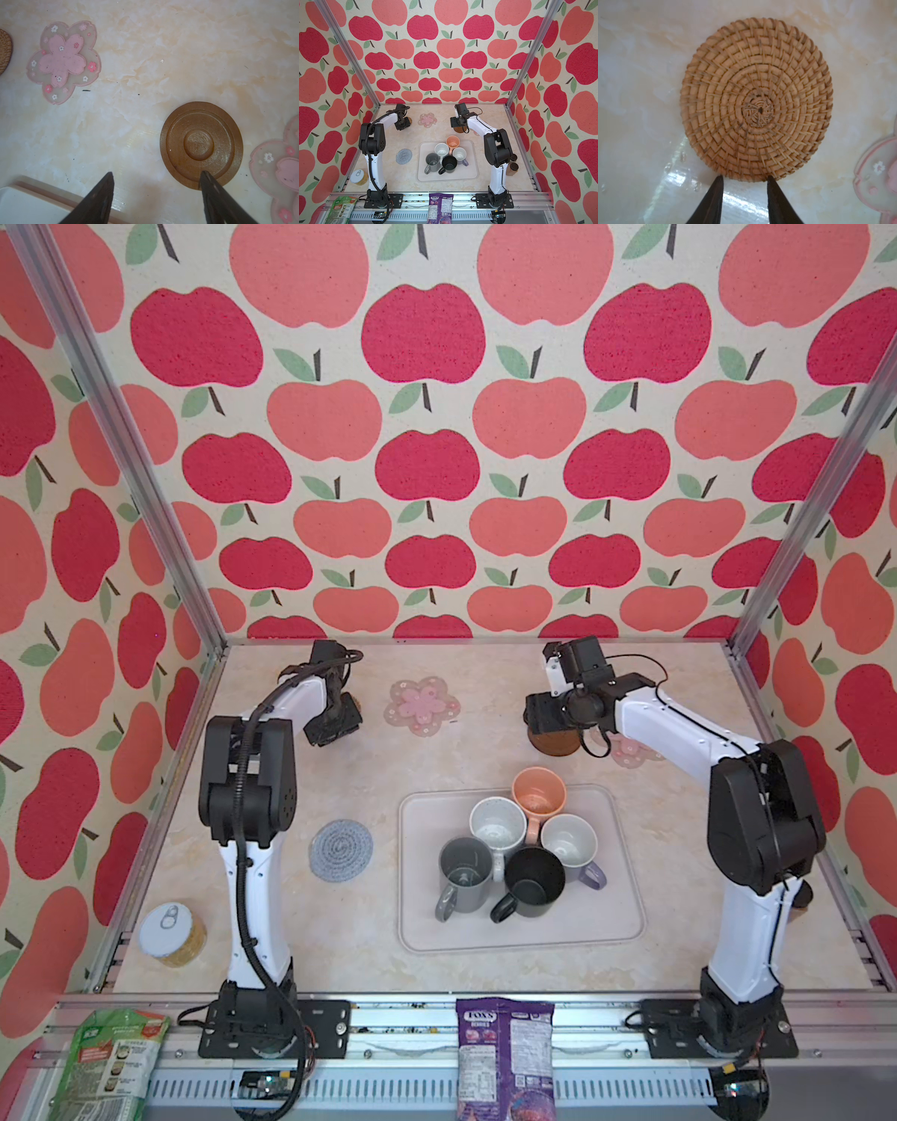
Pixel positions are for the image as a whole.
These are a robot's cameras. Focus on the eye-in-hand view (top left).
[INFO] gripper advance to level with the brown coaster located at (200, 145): 0.073 m
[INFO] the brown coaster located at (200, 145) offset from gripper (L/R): Right 0.062 m
